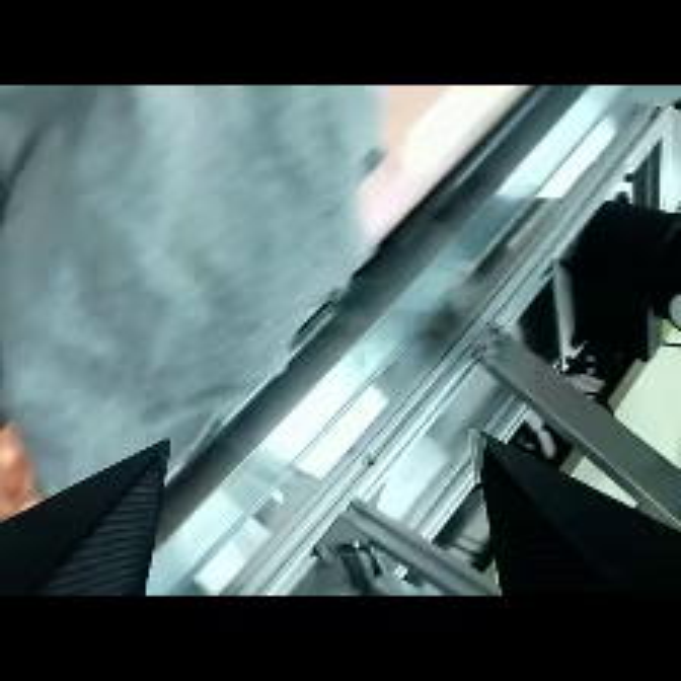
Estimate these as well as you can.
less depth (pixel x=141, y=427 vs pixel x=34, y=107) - pixel x=34, y=107
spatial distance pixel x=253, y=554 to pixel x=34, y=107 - 31.7 cm
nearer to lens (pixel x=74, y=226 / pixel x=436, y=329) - pixel x=74, y=226
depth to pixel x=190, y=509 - 42.5 cm
